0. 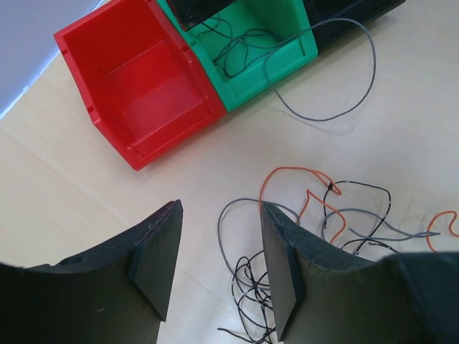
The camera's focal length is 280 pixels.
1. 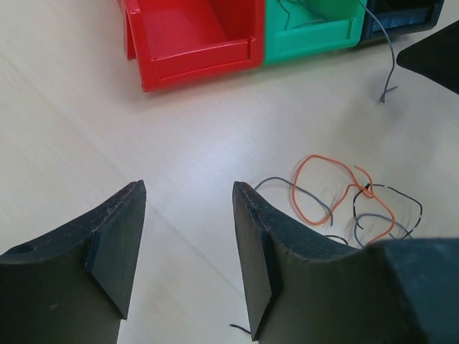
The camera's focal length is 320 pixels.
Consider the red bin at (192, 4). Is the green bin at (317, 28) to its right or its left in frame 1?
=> right
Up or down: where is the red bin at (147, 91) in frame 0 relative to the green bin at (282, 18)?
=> down
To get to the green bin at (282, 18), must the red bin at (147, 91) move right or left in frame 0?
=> right
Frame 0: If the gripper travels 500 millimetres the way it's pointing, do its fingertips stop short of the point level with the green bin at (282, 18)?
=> No.
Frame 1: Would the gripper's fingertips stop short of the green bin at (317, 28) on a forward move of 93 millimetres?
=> Yes.
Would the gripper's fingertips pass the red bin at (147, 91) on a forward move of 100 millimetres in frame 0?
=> No.
